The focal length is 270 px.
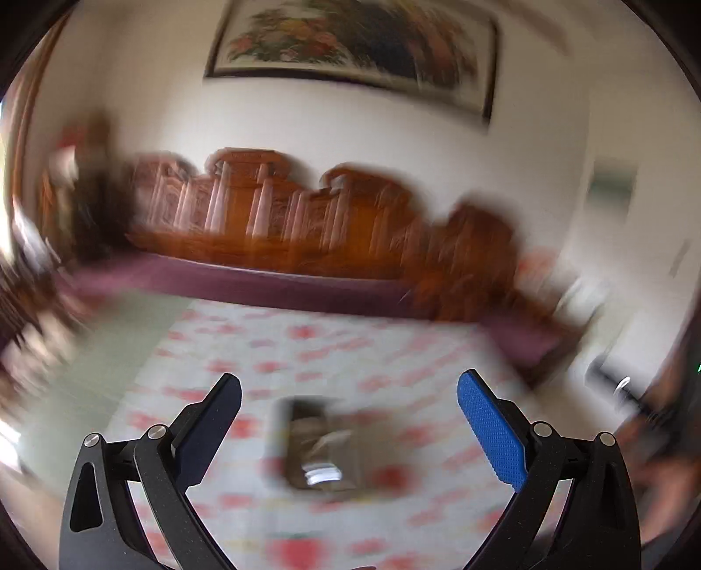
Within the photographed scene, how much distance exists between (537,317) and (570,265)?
30.80 inches

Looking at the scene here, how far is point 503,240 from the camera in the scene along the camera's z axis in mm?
1586

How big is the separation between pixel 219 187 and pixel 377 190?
0.92 metres

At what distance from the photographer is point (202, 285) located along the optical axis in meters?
1.16

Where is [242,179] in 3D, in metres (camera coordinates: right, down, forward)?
(-0.610, -0.677, 1.339)

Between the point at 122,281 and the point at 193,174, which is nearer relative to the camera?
the point at 122,281

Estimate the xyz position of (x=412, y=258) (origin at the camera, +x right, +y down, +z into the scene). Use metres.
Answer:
(0.370, -0.232, 1.552)

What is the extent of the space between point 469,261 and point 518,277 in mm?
443

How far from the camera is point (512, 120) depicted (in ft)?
4.22

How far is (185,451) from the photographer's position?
0.205ft

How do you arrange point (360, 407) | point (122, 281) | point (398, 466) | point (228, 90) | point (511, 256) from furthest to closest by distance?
point (511, 256) → point (228, 90) → point (122, 281) → point (360, 407) → point (398, 466)

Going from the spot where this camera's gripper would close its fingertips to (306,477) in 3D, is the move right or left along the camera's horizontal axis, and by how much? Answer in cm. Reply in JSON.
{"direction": "left", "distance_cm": 7.5}

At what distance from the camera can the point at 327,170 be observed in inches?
55.40

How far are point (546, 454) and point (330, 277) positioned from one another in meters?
1.48

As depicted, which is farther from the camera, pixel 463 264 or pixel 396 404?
pixel 463 264

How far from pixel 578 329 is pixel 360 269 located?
1.57m

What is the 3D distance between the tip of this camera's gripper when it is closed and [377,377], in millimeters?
591

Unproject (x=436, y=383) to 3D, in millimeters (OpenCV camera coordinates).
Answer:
(241, 239, 702)

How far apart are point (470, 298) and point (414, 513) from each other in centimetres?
93.0

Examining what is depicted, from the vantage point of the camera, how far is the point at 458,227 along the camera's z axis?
1.54 meters

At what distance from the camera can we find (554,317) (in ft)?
4.20

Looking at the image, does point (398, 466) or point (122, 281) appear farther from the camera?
point (122, 281)

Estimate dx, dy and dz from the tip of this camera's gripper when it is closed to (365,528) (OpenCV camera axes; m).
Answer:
(0.025, 0.344, 0.193)

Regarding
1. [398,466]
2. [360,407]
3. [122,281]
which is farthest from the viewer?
[122,281]

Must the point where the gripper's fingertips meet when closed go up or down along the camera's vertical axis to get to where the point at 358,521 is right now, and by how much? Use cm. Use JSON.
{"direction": "down", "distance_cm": 33.6}

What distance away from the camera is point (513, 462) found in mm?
63

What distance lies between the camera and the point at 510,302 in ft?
5.41
